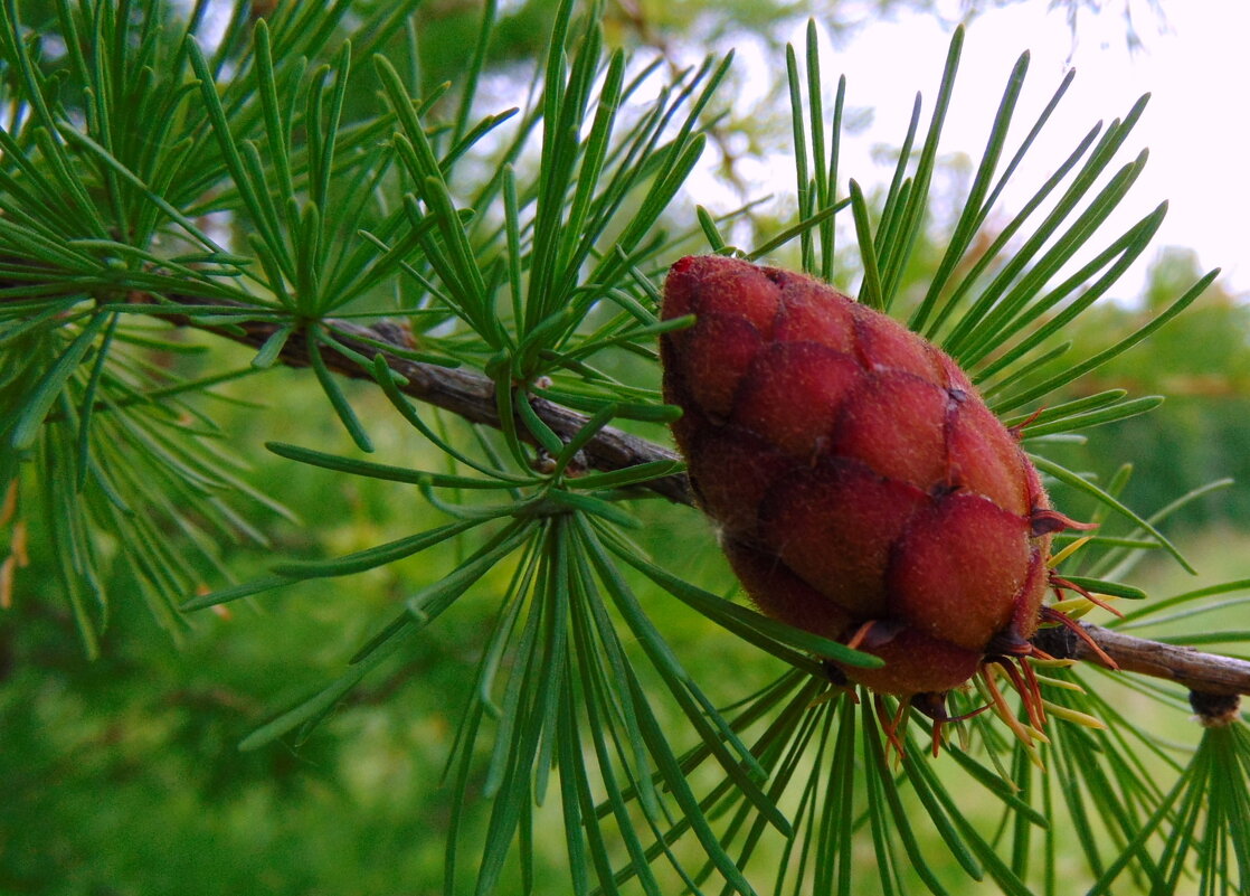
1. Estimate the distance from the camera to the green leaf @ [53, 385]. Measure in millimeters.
69
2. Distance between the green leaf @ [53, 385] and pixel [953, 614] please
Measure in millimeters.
47
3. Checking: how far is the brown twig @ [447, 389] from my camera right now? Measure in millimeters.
79
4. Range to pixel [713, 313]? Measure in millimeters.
64
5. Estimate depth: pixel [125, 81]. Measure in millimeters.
80
